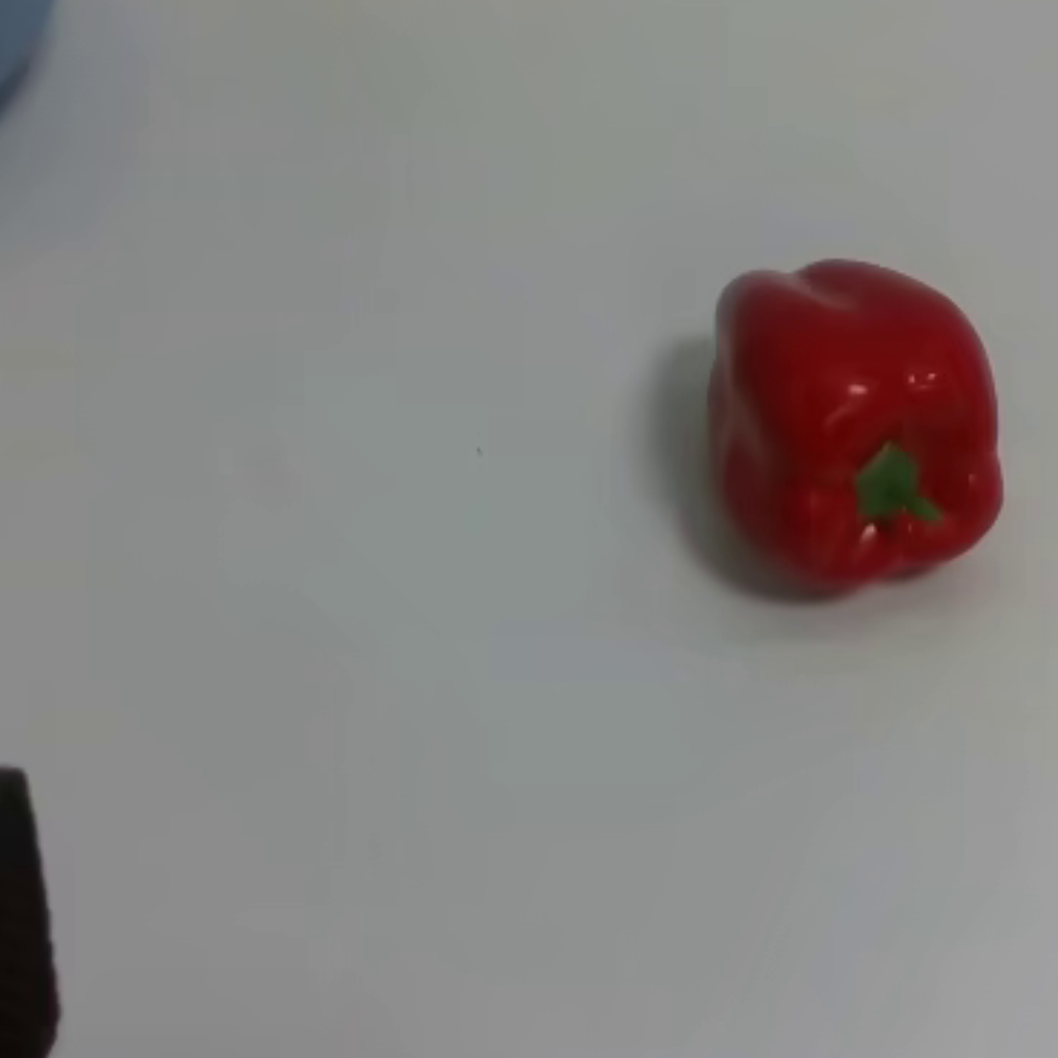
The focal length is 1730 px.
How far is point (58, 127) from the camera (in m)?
0.58
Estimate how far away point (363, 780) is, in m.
0.42
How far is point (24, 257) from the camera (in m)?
0.54
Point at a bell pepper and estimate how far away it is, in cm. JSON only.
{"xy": [858, 464], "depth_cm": 42.5}
